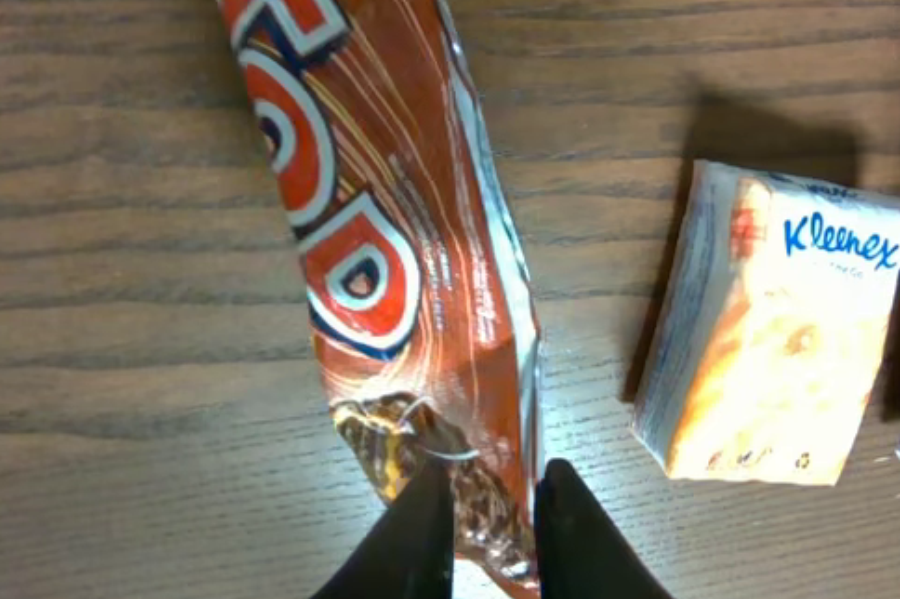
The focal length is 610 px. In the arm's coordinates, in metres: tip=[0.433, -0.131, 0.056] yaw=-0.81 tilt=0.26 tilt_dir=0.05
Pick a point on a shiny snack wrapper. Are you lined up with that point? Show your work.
Shiny snack wrapper: pixel (376, 222)
Where the gripper would land: (456, 389)
Gap right in the image: about -0.015 m
Gap up in the image: about 0.038 m
Image right, in the arm's axes = (cos(yaw), sin(yaw)) = (cos(-0.81), sin(-0.81)) = (0.689, -0.724)
Image up, in the arm's axes = (-sin(yaw), cos(yaw)) = (0.724, 0.689)
Move = gap right * image right + gap up * image up = -0.015 * (0.689, -0.724) + 0.038 * (0.724, 0.689) = (0.017, 0.037) m
New position = tip + move = (0.433, -0.131) + (0.017, 0.037) = (0.450, -0.094) m
Distance to move = sqrt(0.017^2 + 0.037^2) = 0.041 m
Lined up (within 0.02 m)? 0.041 >= 0.02, so no
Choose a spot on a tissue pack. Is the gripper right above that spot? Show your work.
Tissue pack: pixel (783, 322)
Where the gripper would land: (456, 389)
Gap right in the image: about 0.068 m
Gap up in the image: about 0.017 m
Image right, in the arm's axes = (cos(yaw), sin(yaw)) = (cos(-0.81), sin(-0.81)) = (0.689, -0.724)
Image up, in the arm's axes = (-sin(yaw), cos(yaw)) = (0.724, 0.689)
Move = gap right * image right + gap up * image up = 0.068 * (0.689, -0.724) + 0.017 * (0.724, 0.689) = (0.059, -0.038) m
New position = tip + move = (0.433, -0.131) + (0.059, -0.038) = (0.492, -0.169) m
Distance to move = sqrt(0.059^2 + (-0.038)^2) = 0.070 m
Lined up (within 0.02 m)? 0.070 >= 0.02, so no
